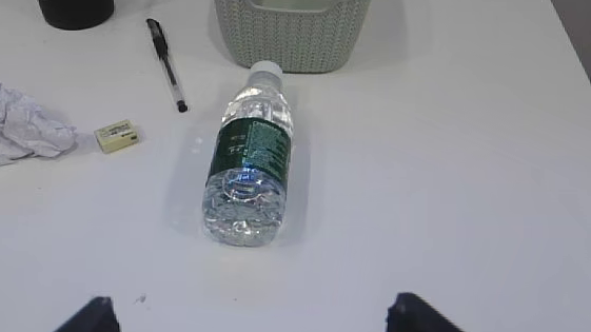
| forward fingertip travel left to the basket near [291, 21] | 386 millimeters |
| jaw alignment to the basket near [291, 21] | 43 millimeters to the right / 29 millimeters up |
